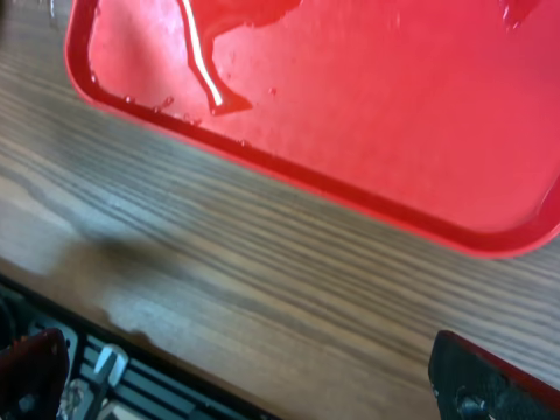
### What's the length of the vector from point (x=250, y=341) to point (x=490, y=167) in centimeters? Number only.
23.4

### How far into the scene is point (x=246, y=259), counting from the camera in centimeters? Number only.
32.5

### What distance is there between point (x=513, y=85) and point (x=233, y=63) in centimeters? Number only.
20.0

### State how much farther from the camera point (x=250, y=341) is than point (x=490, y=167). Give it in centimeters. Number only.
6.2

### Which lies at the greater depth: point (x=51, y=296) or point (x=233, y=63)?
point (x=51, y=296)

### Camera-to-point (x=513, y=85) range in centimeters? Number only.
26.4

### Need depth of point (x=468, y=315) from the camera. Give it in centimeters. Number only.
29.3

